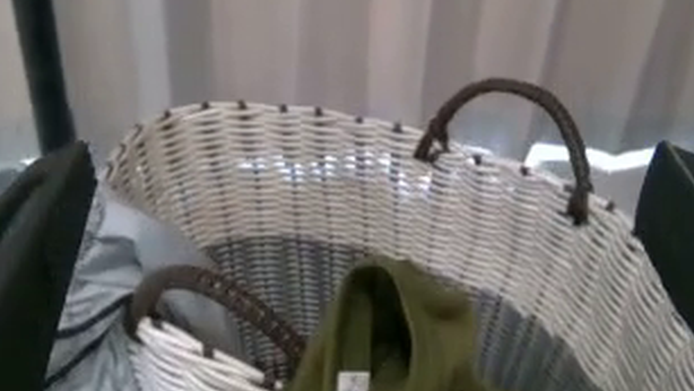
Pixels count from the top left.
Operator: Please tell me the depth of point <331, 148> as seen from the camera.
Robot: Its depth is about 26.5 in.
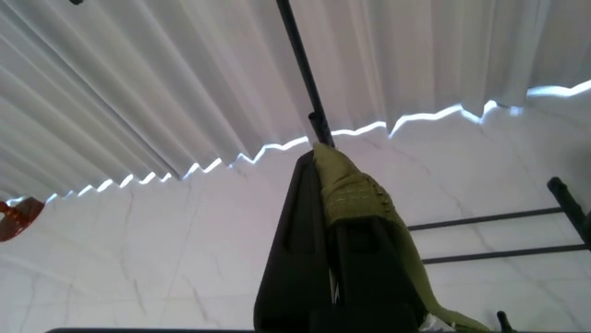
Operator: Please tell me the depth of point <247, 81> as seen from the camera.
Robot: Its depth is about 58.1 in.
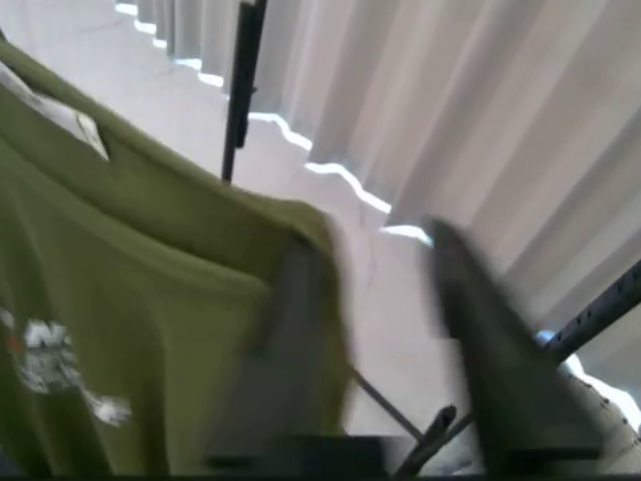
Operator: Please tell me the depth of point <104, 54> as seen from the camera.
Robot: Its depth is about 76.6 in.
